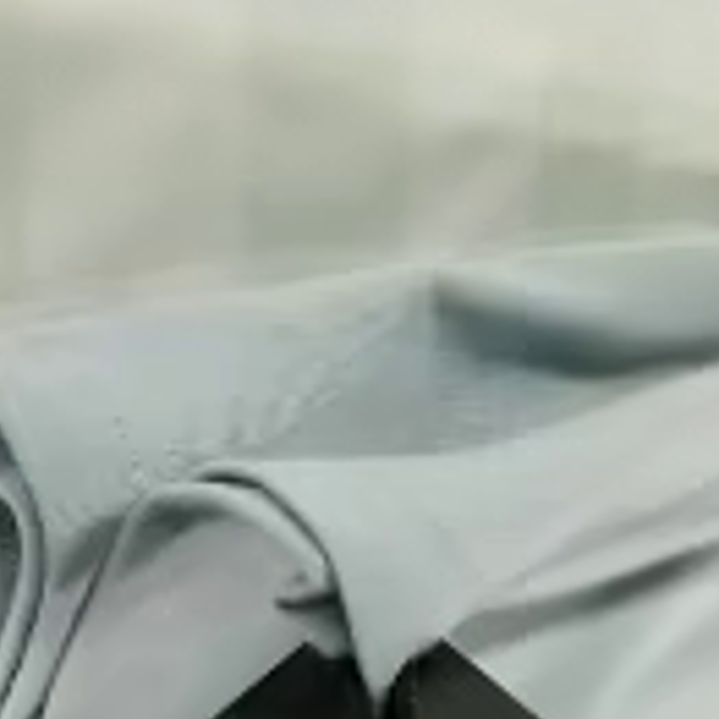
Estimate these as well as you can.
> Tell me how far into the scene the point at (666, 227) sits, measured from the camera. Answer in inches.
12.4 inches.
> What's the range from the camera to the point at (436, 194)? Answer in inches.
9.9 inches.
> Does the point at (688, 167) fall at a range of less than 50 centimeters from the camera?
Yes.
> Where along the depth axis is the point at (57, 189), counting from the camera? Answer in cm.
19.2 centimeters.
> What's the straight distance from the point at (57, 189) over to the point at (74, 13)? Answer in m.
0.024 meters.
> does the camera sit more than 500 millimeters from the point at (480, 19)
No.
